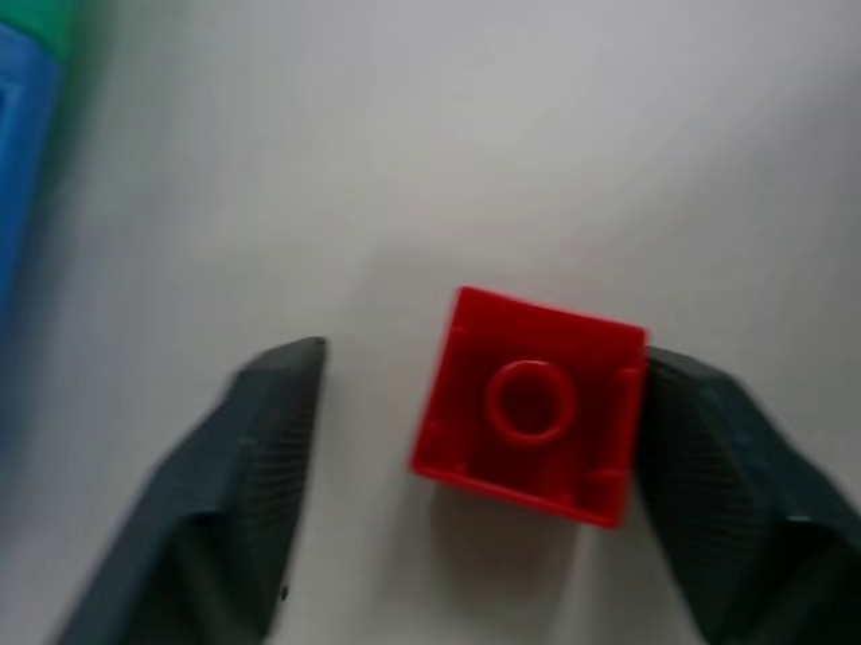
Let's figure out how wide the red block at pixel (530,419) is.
Looks like 32 mm.

